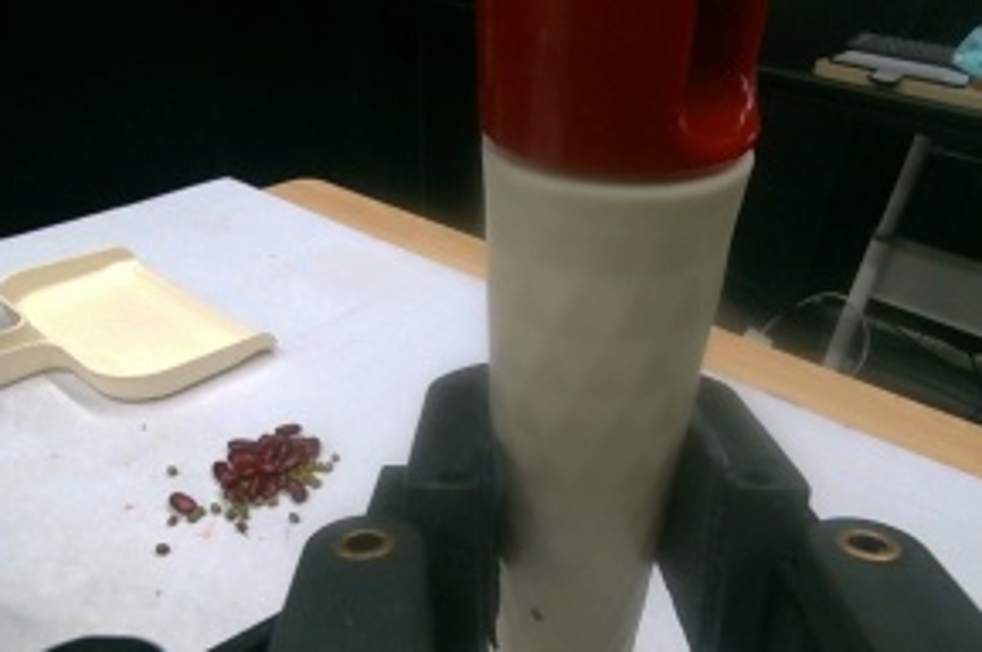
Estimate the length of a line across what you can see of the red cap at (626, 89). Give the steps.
Actual size ≈ 2.2 cm
Endpoints: (480, 89), (752, 89)
Size in the image = 752 - 480 = 272 px
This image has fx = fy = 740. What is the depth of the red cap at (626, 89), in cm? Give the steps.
Depth = focal length * actual size / size in the image = 740 * 2.2 / 272 = 6.0 cm
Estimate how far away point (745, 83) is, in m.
0.061
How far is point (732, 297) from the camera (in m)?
1.929
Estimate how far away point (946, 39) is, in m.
1.442
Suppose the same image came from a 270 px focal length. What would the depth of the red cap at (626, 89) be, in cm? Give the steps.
Depth = focal length * actual size / size in the image = 270 * 2.2 / 272 = 2.2 cm
